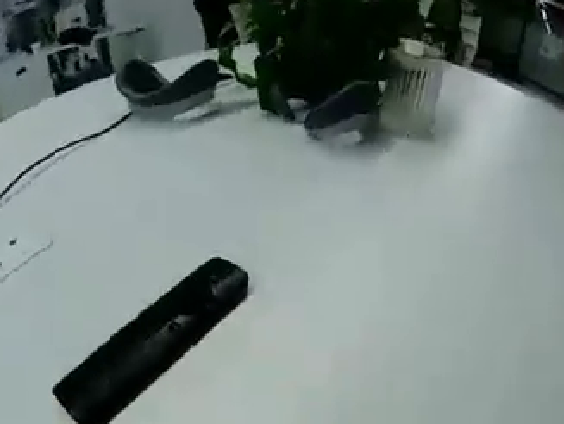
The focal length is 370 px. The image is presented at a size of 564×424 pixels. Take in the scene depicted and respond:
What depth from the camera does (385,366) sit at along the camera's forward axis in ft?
0.70

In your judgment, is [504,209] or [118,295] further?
[504,209]

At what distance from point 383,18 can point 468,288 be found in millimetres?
387

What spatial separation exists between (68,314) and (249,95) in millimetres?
511

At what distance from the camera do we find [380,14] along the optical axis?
45.1 cm

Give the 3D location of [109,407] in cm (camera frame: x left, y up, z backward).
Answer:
(10.0, -10.8, -17.0)

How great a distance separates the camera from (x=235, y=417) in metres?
0.18

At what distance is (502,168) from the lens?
1.636ft

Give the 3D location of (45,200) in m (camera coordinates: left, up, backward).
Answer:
(0.266, 0.027, -0.354)

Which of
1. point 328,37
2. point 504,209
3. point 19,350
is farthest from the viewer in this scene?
point 328,37

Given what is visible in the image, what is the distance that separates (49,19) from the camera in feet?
7.15

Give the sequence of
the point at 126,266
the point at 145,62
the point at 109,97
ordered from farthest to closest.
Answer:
the point at 109,97 → the point at 145,62 → the point at 126,266

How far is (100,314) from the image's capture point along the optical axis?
232 mm

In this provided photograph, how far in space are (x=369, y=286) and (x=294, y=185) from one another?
15.2 centimetres

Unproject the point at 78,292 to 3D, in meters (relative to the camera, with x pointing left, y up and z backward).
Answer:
(0.159, -0.056, -0.249)

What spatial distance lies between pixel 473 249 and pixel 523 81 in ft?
21.82

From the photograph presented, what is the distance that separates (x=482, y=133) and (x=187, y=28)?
7.791 ft

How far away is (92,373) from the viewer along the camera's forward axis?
18.0 cm

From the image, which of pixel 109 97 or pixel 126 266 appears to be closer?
pixel 126 266

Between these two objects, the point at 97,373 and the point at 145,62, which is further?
the point at 145,62

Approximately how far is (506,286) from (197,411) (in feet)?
0.92

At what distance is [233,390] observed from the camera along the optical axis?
0.633 feet

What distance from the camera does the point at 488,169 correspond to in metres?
0.48
